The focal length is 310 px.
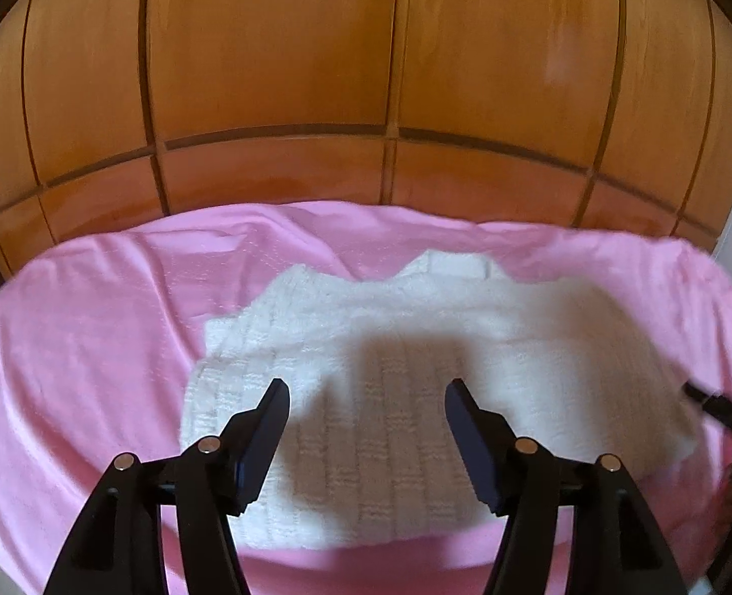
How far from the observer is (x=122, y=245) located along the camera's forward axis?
35.7cm

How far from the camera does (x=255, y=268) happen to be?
1.098 ft

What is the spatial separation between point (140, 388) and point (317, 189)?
14.49 inches

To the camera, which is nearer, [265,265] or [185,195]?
[265,265]

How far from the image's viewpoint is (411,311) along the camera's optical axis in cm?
25.8

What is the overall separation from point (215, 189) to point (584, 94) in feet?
2.062

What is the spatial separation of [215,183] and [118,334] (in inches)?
11.35

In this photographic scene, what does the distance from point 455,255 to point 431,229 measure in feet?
0.394

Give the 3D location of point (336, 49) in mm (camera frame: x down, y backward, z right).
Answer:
(-330, -313, -39)

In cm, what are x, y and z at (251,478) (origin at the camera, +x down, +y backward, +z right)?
(4.9, -6.9, -3.1)

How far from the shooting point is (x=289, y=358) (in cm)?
20.3

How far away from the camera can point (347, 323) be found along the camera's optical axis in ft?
0.783

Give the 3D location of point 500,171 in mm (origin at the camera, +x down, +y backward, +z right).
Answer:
(-204, -436, 216)

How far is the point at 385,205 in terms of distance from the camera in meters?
0.464

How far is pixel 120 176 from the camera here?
0.385 m

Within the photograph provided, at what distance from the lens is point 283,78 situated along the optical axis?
0.335 meters

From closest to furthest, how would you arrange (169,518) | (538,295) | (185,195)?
(169,518) → (538,295) → (185,195)

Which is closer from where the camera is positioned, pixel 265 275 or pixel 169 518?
pixel 169 518

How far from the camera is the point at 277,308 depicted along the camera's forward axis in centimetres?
25.8

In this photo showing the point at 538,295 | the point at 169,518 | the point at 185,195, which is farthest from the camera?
the point at 185,195

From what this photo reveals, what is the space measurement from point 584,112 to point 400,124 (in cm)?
32.4

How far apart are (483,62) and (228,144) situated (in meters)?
0.391

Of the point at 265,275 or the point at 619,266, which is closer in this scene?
the point at 265,275
